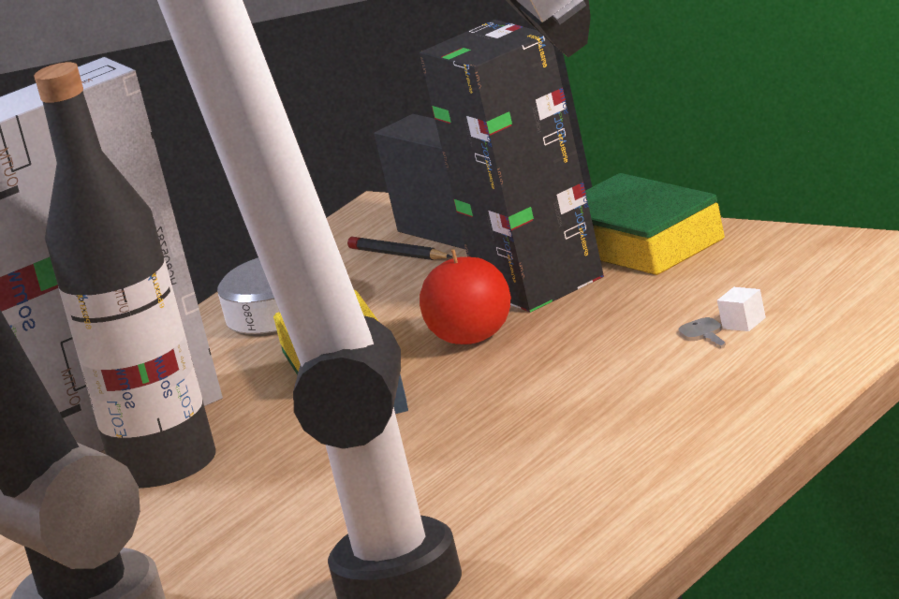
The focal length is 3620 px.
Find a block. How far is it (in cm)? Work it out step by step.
Position in the image: (741, 309)
Opposite edges: (737, 288), (745, 331)
Apparent size = √((745 − 737)² + (331 − 288)²) = 44 px
Real size ≈ 3.2 cm
Distance from the camera = focal length × real size / apparent size = 3620 × 3.2 / 44 = 263.3 cm
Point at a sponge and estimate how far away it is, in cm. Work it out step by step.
Position in the image: (652, 222)
Opposite edges: (590, 213), (717, 241)
Apparent size = √((717 − 590)² + (241 − 213)²) = 130 px
Real size ≈ 9.8 cm
Distance from the camera = focal length × real size / apparent size = 3620 × 9.8 / 130 = 272.9 cm
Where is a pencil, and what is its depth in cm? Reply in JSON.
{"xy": [396, 248], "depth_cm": 282.8}
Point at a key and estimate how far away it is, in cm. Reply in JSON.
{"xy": [702, 330], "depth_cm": 256.6}
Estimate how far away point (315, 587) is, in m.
2.336
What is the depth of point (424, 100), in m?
5.319
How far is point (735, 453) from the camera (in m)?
2.382
